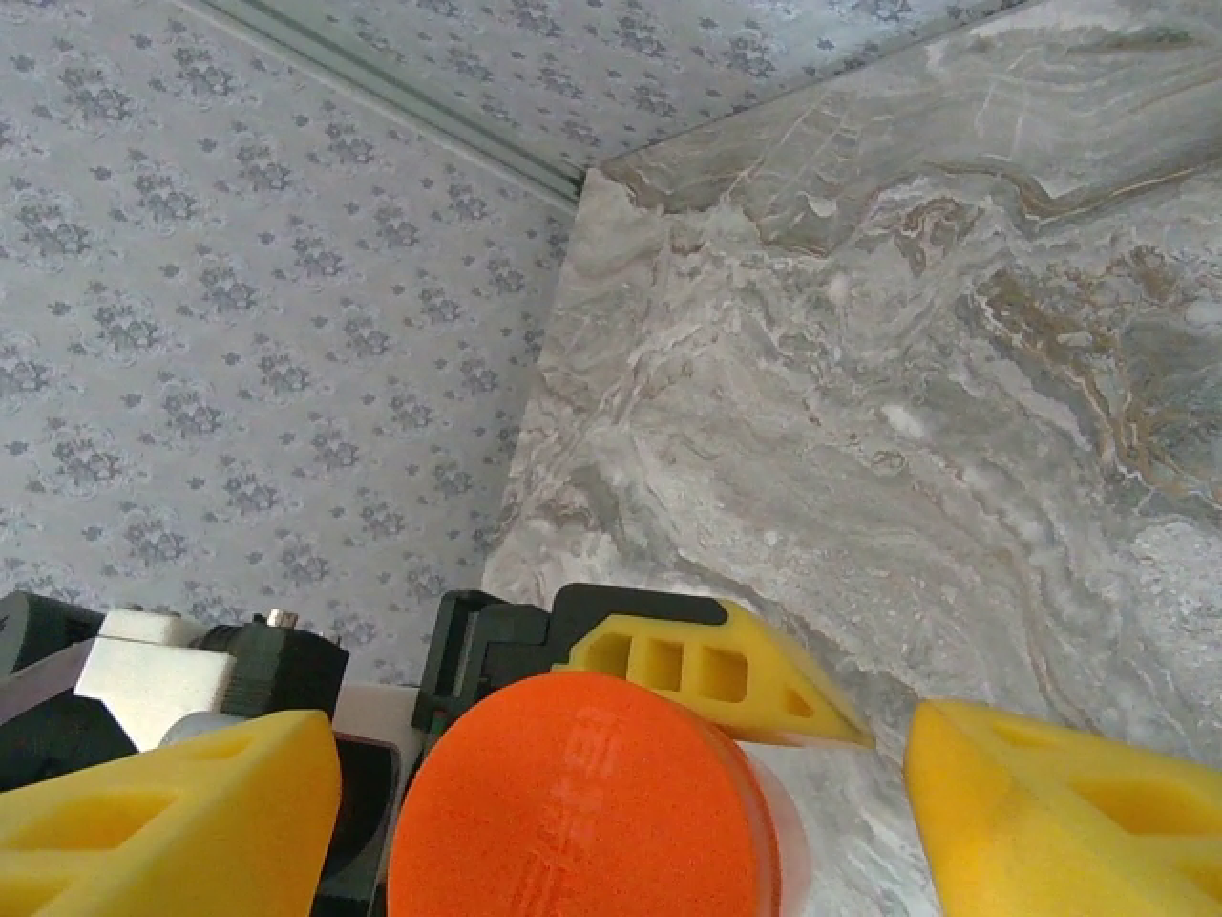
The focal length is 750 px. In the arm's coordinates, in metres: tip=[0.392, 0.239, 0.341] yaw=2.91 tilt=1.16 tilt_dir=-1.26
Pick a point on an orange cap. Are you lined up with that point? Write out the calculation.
Orange cap: at (579, 797)
Where the gripper would land if lowered vertically: (622, 741)
Offset right in the image ≈ 0.000 m
Offset up in the image ≈ -0.007 m
Image right, in the arm's axes = (cos(yaw), sin(yaw)) = (cos(2.91), sin(2.91)) = (-0.973, 0.230)
Image up, in the arm's axes = (-sin(yaw), cos(yaw)) = (-0.230, -0.973)
Move = offset right × image right + offset up × image up = 0.000 × (-0.973, 0.230) + (-0.007) × (-0.230, -0.973) = (0.002, 0.007) m
New position = tip + move = (0.392, 0.239) + (0.002, 0.007) = (0.394, 0.246) m
Distance to move = √(0.002² + 0.007²) = 0.007 m
Lined up (within 0.02 m)? 0.007 < 0.02, so yes
